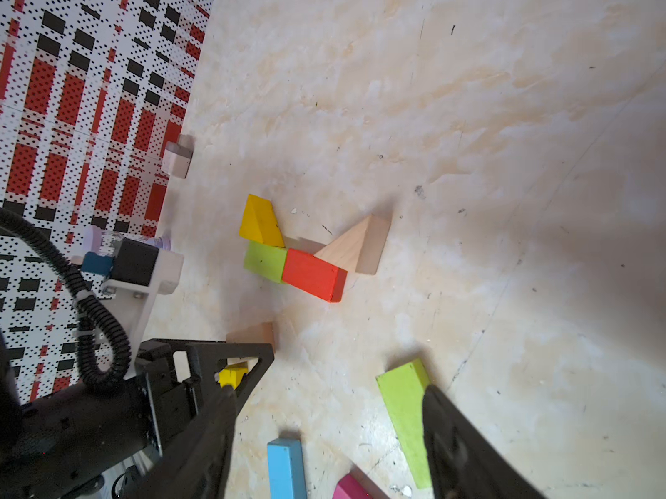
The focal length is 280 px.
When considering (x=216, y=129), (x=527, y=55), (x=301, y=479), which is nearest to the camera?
(x=527, y=55)

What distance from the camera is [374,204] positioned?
0.226m

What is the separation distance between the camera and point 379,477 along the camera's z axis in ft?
0.645

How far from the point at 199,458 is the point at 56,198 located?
0.554 meters

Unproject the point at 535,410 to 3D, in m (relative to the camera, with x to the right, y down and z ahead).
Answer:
(0.107, 0.079, 0.153)

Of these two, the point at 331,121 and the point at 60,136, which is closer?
the point at 331,121

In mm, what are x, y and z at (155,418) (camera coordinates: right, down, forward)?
(-112, 98, 173)

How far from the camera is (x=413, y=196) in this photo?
0.681ft

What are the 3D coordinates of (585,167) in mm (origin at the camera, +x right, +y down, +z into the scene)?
(133, -41, 153)

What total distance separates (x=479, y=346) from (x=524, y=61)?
16.5cm

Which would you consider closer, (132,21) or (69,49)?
(69,49)

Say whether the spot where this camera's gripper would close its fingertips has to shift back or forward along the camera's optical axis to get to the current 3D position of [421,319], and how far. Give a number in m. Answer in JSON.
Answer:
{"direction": "forward", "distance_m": 0.097}

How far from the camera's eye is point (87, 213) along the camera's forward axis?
18.19 inches

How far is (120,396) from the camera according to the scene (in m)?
0.180

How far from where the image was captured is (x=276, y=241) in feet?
0.891

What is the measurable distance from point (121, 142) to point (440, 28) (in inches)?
20.35

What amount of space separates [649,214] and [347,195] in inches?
6.90

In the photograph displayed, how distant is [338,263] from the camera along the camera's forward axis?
0.203 meters

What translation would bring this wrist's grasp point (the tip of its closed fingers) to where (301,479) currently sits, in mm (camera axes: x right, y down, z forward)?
(-23, 126, 134)

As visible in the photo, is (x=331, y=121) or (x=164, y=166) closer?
(x=331, y=121)

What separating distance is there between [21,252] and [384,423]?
0.566 metres

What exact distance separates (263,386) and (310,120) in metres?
0.252

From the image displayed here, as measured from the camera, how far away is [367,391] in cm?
21.0

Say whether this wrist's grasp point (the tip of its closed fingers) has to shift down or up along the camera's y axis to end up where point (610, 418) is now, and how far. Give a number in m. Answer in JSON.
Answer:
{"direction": "down", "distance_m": 0.024}

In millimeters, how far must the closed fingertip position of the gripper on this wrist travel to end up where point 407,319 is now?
117

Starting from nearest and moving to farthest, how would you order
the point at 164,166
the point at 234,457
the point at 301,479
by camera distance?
the point at 301,479 < the point at 234,457 < the point at 164,166

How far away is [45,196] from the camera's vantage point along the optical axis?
0.418 m
